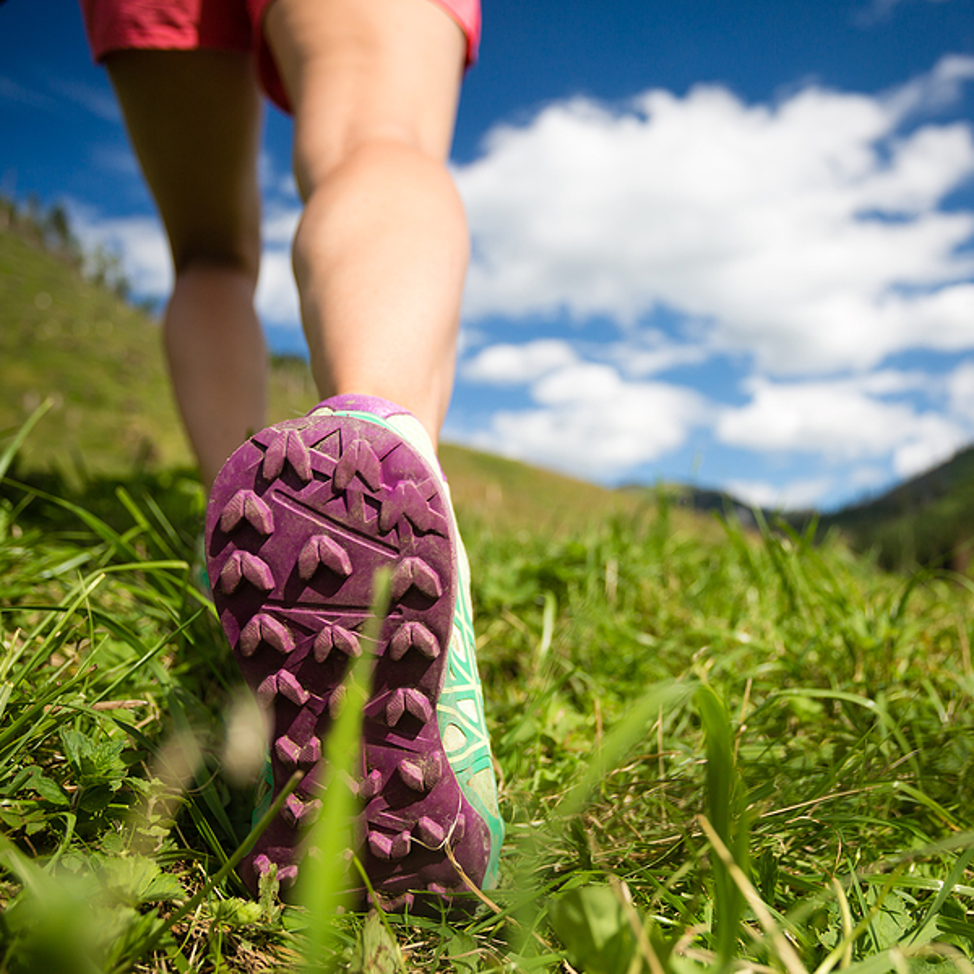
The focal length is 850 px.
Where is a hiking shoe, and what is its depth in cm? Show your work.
Pixel: (312, 635)
Endpoints: (307, 416), (424, 908)
Apparent span = √((424 − 307)² + (908 − 416)²) = 506 px
Actual span ≈ 21.5 cm
Distance from the camera = focal length × actual span / apparent span = 850 × 21.5 / 506 = 36.1 cm
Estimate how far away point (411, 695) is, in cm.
36.3
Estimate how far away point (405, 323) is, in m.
0.422
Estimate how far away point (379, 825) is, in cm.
36.2
